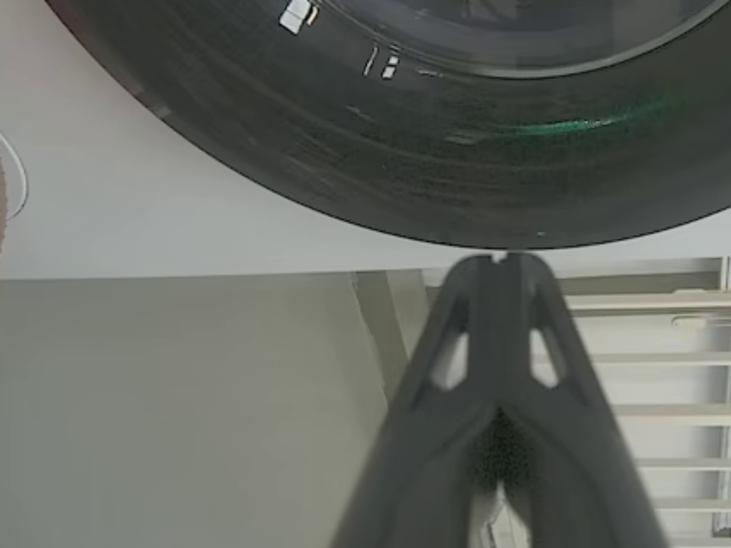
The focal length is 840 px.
How far apart are pixel x=448, y=24 and pixel x=350, y=89 in real space, point to point?
A. 1.8 in
B. 2.6 in
Answer:
B.
Let me know the depth of pixel x=350, y=89.
A. 5.4 in
B. 18.7 in
C. 10.1 in
Answer:
B.
what's the real distance pixel x=366, y=185 to pixel x=219, y=74
A. 0.7 in
B. 1.3 in
C. 2.2 in
D. 3.9 in
Answer:
D.
